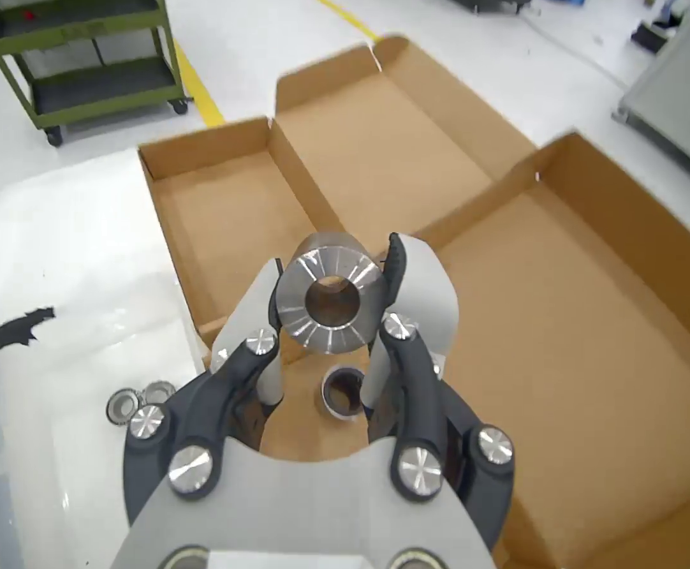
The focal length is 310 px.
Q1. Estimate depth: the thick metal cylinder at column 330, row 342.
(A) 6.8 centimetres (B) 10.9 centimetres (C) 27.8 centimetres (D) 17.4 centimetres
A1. B

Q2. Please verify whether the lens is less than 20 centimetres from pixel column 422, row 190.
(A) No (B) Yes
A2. A

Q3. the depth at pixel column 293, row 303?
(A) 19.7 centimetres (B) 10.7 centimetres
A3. B

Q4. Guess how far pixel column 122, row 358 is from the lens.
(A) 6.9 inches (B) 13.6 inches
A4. B

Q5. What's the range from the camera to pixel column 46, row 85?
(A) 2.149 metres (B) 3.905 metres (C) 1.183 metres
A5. C

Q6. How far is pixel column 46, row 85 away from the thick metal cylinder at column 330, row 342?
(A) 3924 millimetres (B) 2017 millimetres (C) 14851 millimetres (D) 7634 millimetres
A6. B

